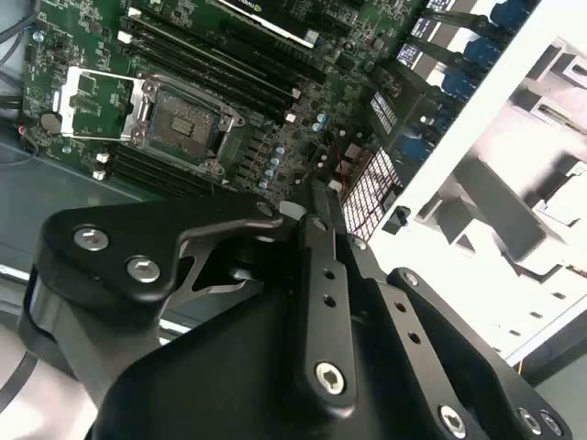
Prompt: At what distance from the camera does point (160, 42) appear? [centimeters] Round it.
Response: 30 cm or so.

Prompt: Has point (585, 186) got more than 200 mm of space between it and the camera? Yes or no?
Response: yes

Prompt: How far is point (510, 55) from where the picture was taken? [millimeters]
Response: The depth is 163 mm.

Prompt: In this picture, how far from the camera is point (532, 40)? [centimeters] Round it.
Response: About 16 cm from the camera.

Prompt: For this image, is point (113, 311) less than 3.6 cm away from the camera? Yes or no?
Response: no

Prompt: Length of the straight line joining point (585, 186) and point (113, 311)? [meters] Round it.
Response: ~0.44 m

